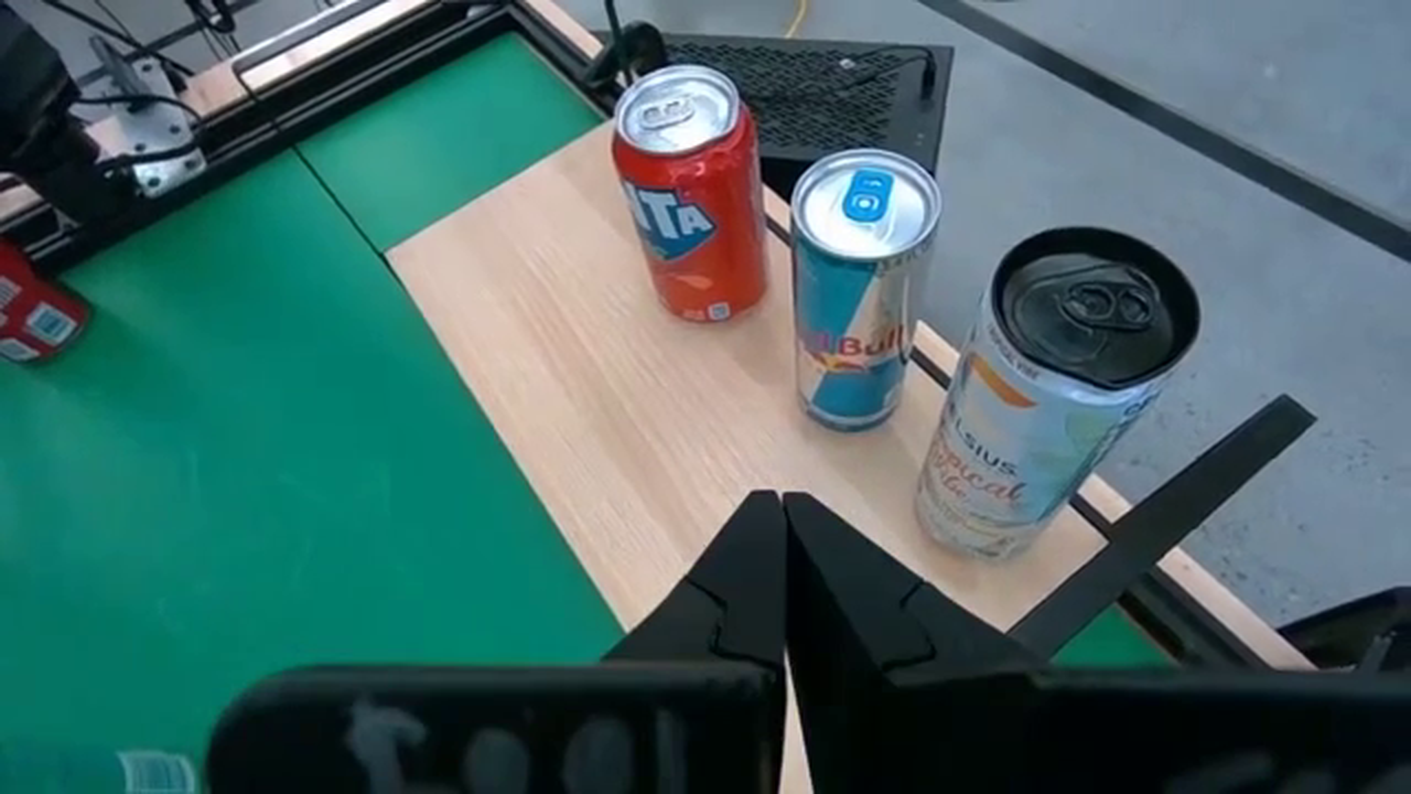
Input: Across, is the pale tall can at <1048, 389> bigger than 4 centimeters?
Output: Yes
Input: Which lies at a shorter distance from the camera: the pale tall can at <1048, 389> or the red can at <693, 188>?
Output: The pale tall can
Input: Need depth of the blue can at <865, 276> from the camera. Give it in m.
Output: 0.25 meters
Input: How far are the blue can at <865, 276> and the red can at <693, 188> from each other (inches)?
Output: 4 inches
